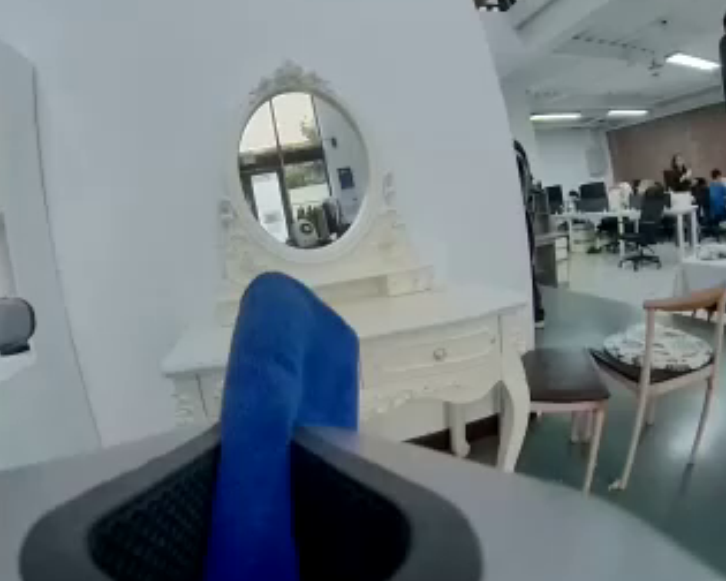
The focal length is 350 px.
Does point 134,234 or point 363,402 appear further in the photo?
point 134,234

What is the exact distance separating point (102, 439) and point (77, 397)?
25.2 cm

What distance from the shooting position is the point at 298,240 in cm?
120.7

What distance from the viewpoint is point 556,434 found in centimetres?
150.4

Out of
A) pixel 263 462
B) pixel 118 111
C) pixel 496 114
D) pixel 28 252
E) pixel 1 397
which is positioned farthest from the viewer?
pixel 496 114

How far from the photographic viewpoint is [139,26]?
89.7 cm

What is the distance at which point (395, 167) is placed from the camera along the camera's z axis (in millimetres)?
1257

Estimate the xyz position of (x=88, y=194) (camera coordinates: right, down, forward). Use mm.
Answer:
(-978, -340, 967)

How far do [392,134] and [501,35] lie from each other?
124.22 inches

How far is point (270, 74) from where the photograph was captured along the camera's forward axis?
1.05 meters

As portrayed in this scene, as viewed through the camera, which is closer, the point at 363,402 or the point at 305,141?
the point at 363,402

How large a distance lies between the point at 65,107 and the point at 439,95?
4.818 ft

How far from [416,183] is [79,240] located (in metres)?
1.29

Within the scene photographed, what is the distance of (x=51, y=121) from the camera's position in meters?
0.87

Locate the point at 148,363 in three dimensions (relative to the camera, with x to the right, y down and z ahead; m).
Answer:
(-0.784, 0.296, 1.135)

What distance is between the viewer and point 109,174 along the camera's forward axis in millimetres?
977

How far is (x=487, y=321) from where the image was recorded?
0.96m

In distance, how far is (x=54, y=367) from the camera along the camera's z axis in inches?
35.08

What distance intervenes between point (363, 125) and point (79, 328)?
132.5cm

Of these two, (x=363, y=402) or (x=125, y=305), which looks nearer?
(x=363, y=402)

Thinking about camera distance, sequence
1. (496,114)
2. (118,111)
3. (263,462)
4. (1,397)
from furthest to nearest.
1. (496,114)
2. (118,111)
3. (1,397)
4. (263,462)

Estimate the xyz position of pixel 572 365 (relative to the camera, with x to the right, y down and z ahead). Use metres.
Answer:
(0.783, 0.280, 1.284)

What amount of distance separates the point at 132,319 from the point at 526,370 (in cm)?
147.1
